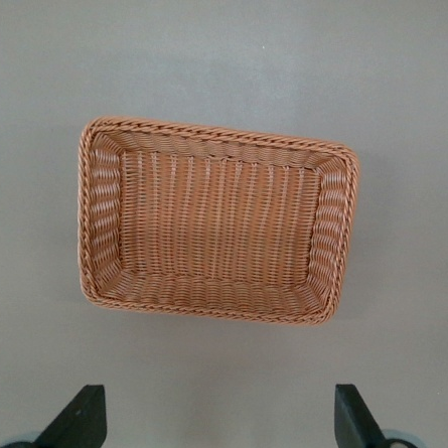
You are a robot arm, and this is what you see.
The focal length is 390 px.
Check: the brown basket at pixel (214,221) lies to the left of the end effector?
yes
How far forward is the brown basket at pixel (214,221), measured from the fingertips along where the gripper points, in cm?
I'd say 39.0 centimeters.
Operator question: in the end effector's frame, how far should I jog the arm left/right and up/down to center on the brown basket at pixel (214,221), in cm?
Go 3.4 centimeters left and 6.2 centimeters up.
